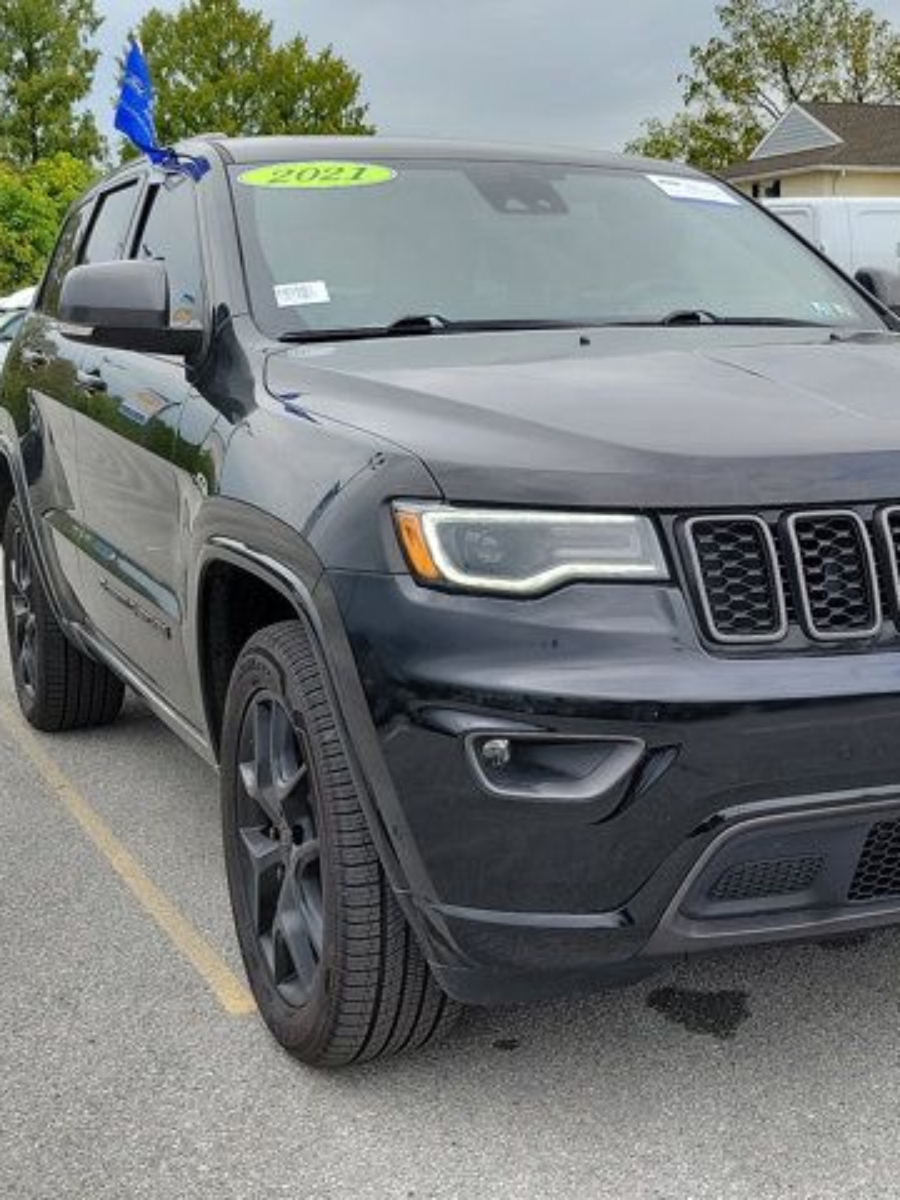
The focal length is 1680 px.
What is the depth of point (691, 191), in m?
4.38
